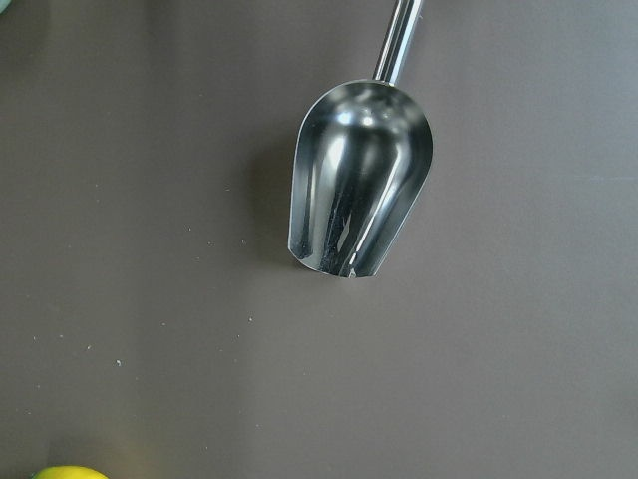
[request] How far does the surface at (431, 385) sit from the scoop located at (359, 200)? Answer in a sentence.
[reply] The direct distance between the scoop located at (359, 200) and the surface at (431, 385) works out to 16 centimetres.
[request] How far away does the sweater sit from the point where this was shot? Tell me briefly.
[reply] I can't see the sweater here.
[request] The surface at (475, 125) is how far from the surface at (381, 285)? Answer in a sentence.
[reply] From the surface at (381, 285) to the surface at (475, 125) it is 15 centimetres.
